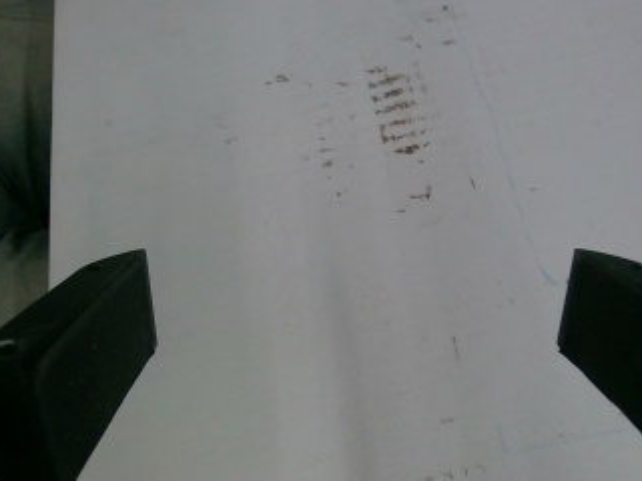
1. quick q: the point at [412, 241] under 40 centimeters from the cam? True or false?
True
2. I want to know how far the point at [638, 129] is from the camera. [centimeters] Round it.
Looks like 30 centimeters.
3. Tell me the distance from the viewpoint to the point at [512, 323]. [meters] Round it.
Somewhere near 0.26 meters.
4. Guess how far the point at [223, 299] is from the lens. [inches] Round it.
Its depth is about 10 inches.
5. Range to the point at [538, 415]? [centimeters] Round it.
Somewhere near 24 centimeters.
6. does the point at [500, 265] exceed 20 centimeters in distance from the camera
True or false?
True
